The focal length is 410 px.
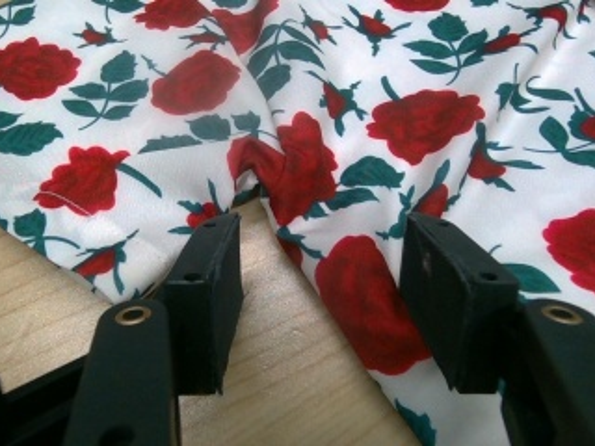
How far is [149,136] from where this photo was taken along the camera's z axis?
12.0 cm

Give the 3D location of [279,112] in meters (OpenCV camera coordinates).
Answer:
(-0.006, -0.035, 0.129)

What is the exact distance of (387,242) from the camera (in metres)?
0.102

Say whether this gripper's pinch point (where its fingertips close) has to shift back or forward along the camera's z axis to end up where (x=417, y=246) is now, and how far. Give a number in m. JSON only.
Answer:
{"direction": "back", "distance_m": 0.025}

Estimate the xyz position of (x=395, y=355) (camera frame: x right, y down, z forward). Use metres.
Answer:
(0.023, 0.031, 0.096)

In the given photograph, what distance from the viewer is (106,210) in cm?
10.9

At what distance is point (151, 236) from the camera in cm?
10.0

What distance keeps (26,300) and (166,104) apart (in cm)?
7.1

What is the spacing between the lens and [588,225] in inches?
4.23

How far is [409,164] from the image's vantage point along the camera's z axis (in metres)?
0.120

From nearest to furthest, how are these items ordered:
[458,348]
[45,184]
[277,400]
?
[458,348]
[277,400]
[45,184]

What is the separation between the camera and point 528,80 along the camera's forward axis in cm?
14.3

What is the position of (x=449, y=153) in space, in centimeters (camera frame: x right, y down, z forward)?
(4.5, -2.1, 12.1)

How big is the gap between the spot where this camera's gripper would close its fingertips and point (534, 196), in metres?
0.062

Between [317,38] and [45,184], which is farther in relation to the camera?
[317,38]

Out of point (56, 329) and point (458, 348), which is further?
point (56, 329)

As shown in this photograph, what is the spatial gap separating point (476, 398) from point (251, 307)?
0.187 feet

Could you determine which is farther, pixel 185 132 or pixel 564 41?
pixel 564 41

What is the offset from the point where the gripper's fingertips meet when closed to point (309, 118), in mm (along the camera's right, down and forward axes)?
(-2, -41, 14)

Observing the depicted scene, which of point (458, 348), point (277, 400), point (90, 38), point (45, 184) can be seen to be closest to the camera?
point (458, 348)

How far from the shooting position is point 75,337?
10.4 centimetres

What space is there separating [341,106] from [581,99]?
0.082 m

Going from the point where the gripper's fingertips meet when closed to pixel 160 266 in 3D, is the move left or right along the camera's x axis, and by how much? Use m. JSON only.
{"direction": "left", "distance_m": 0.039}

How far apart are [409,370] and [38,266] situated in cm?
10.5

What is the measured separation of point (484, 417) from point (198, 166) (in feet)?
0.297

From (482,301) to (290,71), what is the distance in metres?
0.103

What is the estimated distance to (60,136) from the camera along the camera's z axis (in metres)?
0.128
